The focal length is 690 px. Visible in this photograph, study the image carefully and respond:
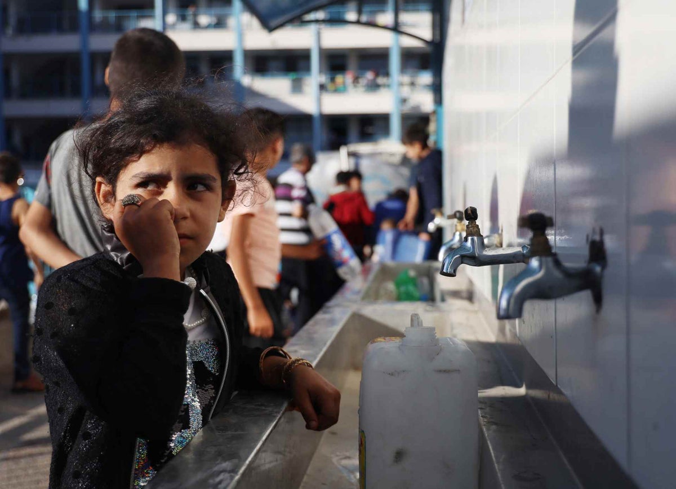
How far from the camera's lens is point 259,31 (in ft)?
81.0

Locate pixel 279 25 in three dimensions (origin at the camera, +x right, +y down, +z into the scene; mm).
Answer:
(-463, -1738, 5453)

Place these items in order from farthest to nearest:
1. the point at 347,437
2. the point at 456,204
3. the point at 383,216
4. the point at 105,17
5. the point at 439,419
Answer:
the point at 105,17 → the point at 383,216 → the point at 456,204 → the point at 347,437 → the point at 439,419

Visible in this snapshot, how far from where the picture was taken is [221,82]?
4.90ft

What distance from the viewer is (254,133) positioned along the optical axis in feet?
5.04

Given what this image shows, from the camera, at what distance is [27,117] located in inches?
1008

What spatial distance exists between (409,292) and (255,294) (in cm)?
100

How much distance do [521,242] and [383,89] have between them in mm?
24135

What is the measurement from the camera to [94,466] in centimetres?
104

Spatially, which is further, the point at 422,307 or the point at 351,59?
the point at 351,59

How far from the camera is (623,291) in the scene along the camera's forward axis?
25.6 inches

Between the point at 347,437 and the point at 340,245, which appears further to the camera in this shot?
the point at 340,245

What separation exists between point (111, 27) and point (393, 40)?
34.0 feet

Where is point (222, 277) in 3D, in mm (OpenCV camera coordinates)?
(-234, 67, 1389)

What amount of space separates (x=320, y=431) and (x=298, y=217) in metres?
2.96

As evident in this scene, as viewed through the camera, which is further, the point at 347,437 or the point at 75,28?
the point at 75,28

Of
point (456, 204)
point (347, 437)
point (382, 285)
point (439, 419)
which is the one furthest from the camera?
point (382, 285)

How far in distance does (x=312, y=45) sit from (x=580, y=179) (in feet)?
81.6

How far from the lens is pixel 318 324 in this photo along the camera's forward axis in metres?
2.06

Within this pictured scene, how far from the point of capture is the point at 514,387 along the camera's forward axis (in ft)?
4.53

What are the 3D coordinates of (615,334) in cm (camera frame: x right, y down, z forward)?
(27, 9, 68)

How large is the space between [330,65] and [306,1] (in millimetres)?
22310

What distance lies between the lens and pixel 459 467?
0.94 metres
